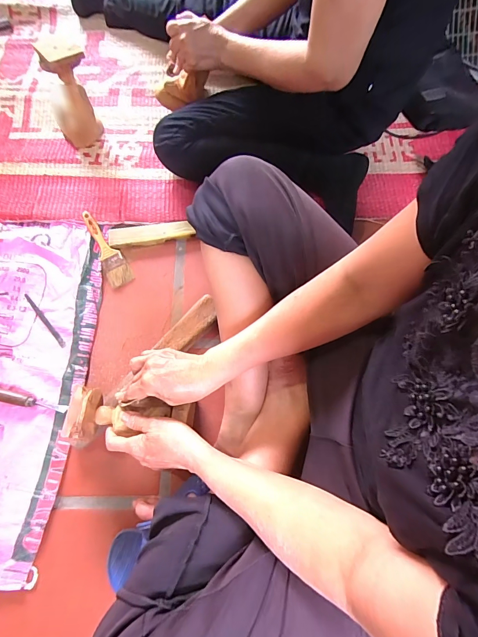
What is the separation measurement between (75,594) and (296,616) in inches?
14.20

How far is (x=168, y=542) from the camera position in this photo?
366mm

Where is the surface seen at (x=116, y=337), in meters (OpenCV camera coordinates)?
(-0.227, 0.035, 0.615)

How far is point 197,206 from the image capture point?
48.1 cm

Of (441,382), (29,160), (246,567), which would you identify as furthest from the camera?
(29,160)

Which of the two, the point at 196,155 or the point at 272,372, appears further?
the point at 196,155

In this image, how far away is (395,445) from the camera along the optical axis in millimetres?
274

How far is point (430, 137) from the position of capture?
2.467 feet

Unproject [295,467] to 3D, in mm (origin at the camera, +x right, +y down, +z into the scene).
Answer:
(74, 194, 432)

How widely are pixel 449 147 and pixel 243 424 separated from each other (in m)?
0.767

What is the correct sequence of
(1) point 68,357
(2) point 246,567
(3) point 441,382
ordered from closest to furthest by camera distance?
(3) point 441,382 < (2) point 246,567 < (1) point 68,357

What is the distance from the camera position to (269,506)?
1.162 ft

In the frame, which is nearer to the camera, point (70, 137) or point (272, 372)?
point (272, 372)

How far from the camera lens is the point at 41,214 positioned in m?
0.699

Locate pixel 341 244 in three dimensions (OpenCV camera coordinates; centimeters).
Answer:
(14.6, -10.5, 47.0)

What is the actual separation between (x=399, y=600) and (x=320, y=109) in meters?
0.685

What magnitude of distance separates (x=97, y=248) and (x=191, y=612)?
0.609m

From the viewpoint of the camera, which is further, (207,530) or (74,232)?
(74,232)

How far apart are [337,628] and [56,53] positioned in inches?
38.53

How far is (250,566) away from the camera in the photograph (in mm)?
343

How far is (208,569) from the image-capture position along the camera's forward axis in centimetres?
35.1

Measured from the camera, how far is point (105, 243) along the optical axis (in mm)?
670

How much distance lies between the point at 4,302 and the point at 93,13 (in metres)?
0.843
